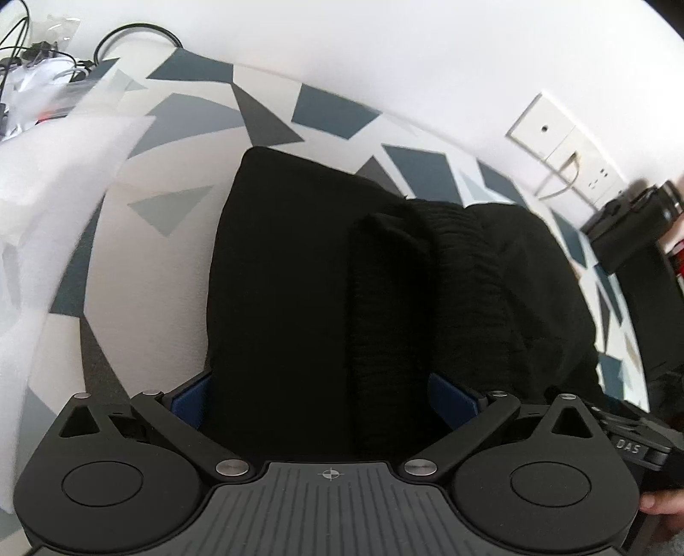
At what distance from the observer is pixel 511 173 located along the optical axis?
1.371ft

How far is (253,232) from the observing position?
0.577ft

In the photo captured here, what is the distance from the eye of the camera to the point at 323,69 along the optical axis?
0.328m

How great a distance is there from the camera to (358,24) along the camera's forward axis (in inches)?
10.72

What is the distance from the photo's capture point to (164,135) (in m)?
0.223

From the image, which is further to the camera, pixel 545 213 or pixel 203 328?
pixel 545 213

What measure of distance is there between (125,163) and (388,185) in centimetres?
22.8

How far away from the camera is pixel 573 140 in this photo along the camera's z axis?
0.336m

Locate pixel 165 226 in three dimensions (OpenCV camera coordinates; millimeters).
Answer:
(-102, -46, 184)

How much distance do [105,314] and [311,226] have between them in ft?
0.427

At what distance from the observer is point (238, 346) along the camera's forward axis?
0.140 meters

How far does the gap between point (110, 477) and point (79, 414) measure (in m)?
0.038

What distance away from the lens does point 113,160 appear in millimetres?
196

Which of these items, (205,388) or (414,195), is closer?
(205,388)

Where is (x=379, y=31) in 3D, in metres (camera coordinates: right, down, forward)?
(0.066, -0.317, 0.277)

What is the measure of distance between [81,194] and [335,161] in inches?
8.43

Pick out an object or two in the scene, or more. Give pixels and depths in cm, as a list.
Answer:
- black garment (290, 278): 17.1 cm
- triangle-patterned table (171, 171): 20.7 cm

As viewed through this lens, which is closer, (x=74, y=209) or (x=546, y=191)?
(x=74, y=209)
